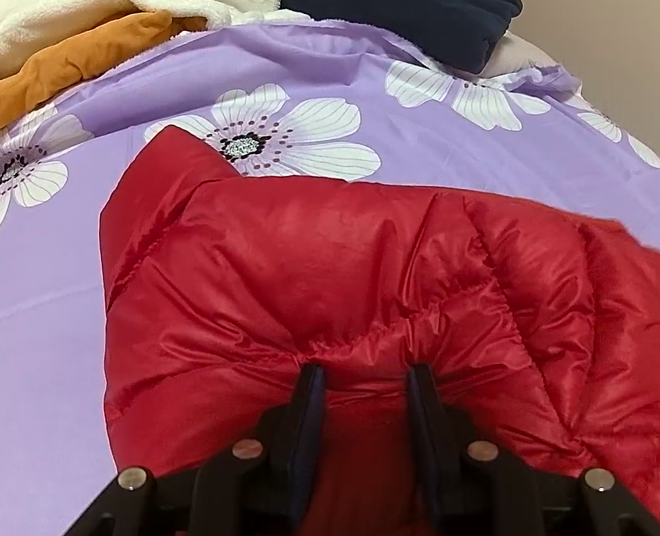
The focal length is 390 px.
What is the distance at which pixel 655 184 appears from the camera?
0.364m

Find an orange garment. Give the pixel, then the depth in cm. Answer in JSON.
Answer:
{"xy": [69, 71], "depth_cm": 34.6}

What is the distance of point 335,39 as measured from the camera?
46.8cm

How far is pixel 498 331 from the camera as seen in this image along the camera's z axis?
12.9cm

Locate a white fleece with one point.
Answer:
(75, 7)

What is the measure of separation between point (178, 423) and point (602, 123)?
66.7 centimetres

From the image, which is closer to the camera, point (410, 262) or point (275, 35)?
point (410, 262)

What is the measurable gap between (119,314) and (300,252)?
79 mm

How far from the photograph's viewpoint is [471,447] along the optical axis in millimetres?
78

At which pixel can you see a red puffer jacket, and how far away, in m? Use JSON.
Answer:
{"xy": [372, 285], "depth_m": 0.136}

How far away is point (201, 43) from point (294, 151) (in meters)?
0.226

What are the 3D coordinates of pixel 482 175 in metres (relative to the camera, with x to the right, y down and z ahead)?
(0.136, -0.085, 0.327)

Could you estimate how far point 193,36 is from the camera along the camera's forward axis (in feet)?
1.315

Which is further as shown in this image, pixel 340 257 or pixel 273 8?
pixel 273 8

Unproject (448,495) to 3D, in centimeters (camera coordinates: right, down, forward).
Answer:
(2.3, 4.6, 6.7)

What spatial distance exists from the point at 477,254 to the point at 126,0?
53.3 cm

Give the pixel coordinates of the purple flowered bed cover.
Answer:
(24,310)

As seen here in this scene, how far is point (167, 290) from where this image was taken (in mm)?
139

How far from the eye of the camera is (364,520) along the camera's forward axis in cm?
9.3

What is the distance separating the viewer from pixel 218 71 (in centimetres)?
41.6
